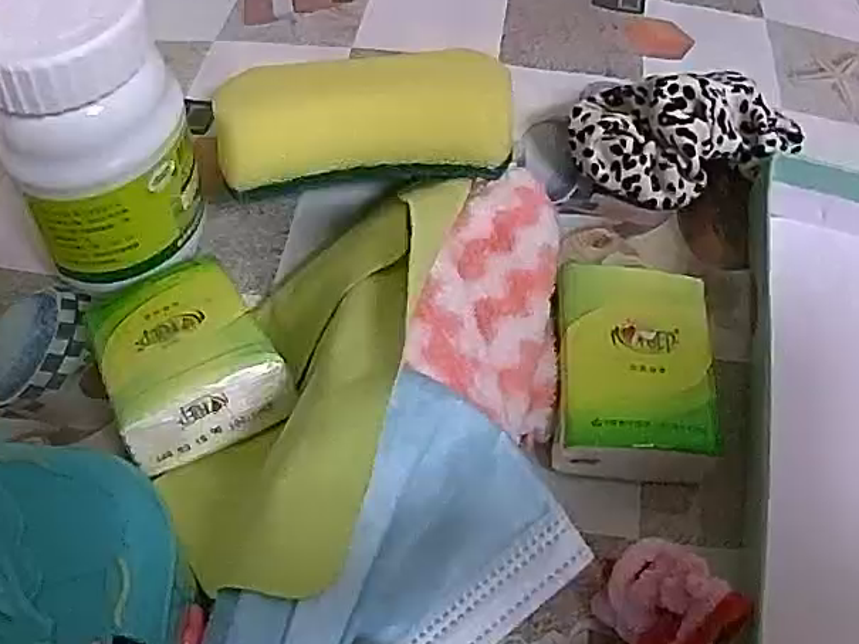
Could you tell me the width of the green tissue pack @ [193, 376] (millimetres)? Somewhere near 45 millimetres.
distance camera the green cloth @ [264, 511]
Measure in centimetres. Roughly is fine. The green cloth @ [264, 511] sits about 18 centimetres away.
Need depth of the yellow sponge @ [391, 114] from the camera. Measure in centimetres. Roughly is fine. Looks like 26 centimetres.
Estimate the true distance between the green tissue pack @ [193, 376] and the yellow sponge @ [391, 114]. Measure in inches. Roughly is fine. Close to 4 inches.
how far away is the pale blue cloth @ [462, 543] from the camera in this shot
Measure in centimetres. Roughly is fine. About 20 centimetres from the camera.
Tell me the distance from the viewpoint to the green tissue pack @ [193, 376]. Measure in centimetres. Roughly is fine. I'd estimate 22 centimetres.
